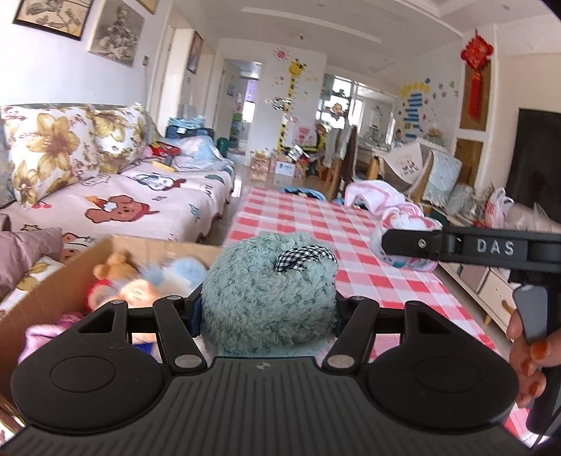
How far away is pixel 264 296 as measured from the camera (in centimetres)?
10.4

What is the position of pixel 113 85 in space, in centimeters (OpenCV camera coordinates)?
(-100.3, -89.8, 132.7)

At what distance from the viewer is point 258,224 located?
0.69m

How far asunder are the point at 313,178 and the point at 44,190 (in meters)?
4.03

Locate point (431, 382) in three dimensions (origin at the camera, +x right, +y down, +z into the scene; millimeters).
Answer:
(40, 38, 44)

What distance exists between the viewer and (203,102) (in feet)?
12.29

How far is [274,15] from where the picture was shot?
2405mm

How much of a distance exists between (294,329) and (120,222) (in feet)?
2.60

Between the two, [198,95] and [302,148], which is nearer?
[198,95]

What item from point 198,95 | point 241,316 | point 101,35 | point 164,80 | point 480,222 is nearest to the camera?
point 241,316

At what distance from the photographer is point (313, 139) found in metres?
4.08

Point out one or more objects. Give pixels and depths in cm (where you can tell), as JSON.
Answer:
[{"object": "fluffy teal plush", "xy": [266, 291], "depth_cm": 10.5}, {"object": "open cardboard box", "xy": [52, 280], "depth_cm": 18.7}, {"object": "sideboard", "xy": [490, 280]}]

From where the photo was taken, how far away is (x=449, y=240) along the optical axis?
123 millimetres

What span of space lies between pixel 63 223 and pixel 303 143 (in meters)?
3.94

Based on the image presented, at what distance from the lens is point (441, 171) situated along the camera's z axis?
5.388ft

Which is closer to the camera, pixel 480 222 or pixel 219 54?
pixel 480 222

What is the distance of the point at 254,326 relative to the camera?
0.10 metres

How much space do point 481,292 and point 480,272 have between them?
4.78 inches
